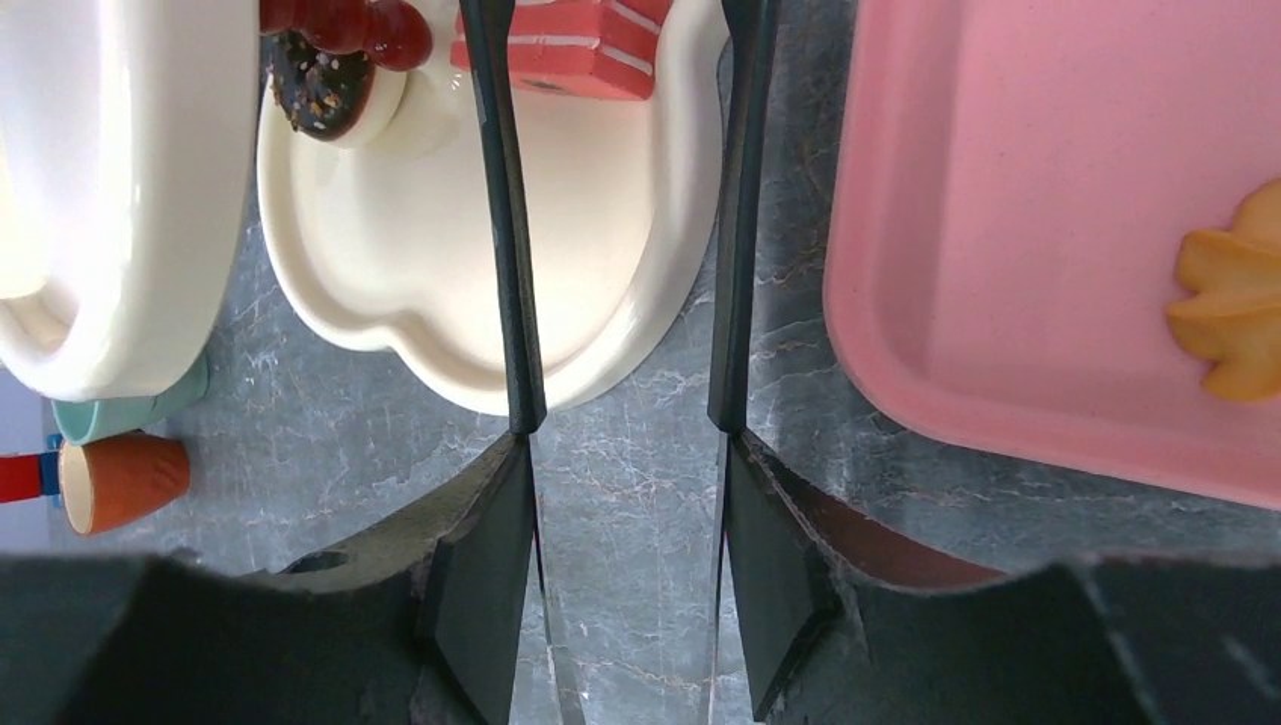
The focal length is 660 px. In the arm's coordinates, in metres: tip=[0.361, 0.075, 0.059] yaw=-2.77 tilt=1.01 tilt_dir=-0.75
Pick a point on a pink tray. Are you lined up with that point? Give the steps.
Pink tray: at (1065, 124)
Where the gripper would land if lowered vertically: (729, 419)
Error right in the image ≈ 0.082 m
Error up in the image ≈ 0.068 m
Image right, in the arm's axes = (cos(yaw), sin(yaw)) = (cos(-2.77), sin(-2.77)) = (-0.932, -0.363)
Image up, in the arm's axes = (-sin(yaw), cos(yaw)) = (0.363, -0.932)
Move = error right × image right + error up × image up = 0.082 × (-0.932, -0.363) + 0.068 × (0.363, -0.932) = (-0.052, -0.093) m
New position = tip + move = (0.361, 0.075) + (-0.052, -0.093) = (0.309, -0.018) m
Distance to move = √((-0.052)² + (-0.093)²) = 0.107 m
Lined up (within 0.02 m)? 0.107 ≥ 0.02, so no
